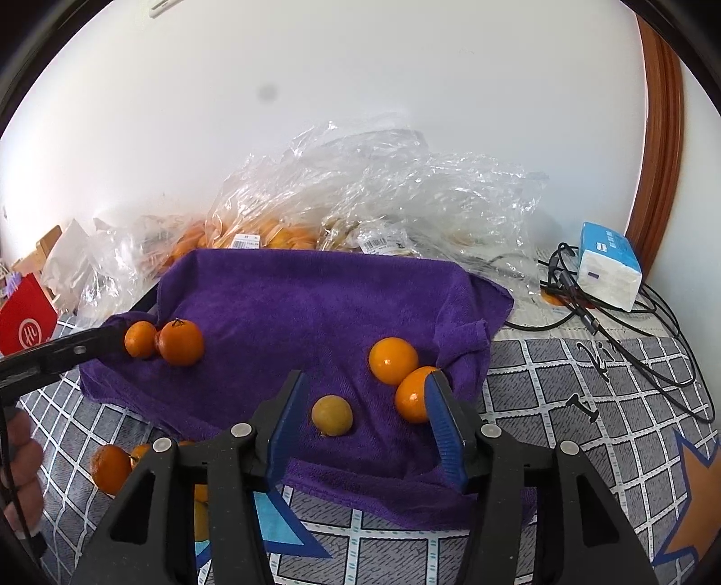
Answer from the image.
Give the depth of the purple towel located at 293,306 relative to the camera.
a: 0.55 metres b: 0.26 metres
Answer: b
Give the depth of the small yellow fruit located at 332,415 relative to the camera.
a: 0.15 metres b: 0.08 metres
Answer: a
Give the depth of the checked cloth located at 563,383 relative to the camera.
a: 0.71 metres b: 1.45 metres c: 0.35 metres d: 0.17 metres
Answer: d
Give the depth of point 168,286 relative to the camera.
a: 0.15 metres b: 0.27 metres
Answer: b
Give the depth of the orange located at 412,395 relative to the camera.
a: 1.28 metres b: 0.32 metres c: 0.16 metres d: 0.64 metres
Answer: c
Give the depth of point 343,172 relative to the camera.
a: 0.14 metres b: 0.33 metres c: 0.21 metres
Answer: b
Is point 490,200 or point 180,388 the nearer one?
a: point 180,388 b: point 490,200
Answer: a
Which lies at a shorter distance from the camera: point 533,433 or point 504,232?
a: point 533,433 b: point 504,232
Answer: a
